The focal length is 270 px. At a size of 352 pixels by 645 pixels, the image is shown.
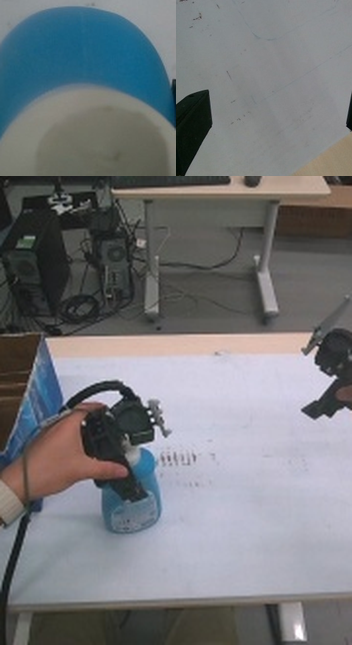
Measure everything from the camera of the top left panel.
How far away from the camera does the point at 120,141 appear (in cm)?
6.3

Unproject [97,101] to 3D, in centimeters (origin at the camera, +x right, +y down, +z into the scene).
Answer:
(0.2, 0.3, 6.2)

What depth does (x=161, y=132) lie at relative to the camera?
6.5 centimetres

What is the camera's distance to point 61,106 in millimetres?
61

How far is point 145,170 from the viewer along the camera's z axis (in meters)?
0.064

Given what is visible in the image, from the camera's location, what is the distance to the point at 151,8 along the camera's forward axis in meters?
0.233

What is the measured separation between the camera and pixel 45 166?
0.060 meters

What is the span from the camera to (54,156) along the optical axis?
0.060m

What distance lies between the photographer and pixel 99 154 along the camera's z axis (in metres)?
0.062

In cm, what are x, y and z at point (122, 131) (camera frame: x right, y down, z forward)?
(0.7, 1.0, 6.3)

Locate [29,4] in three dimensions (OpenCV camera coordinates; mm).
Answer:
(-48, -69, 217)

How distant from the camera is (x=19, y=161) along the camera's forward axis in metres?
0.060
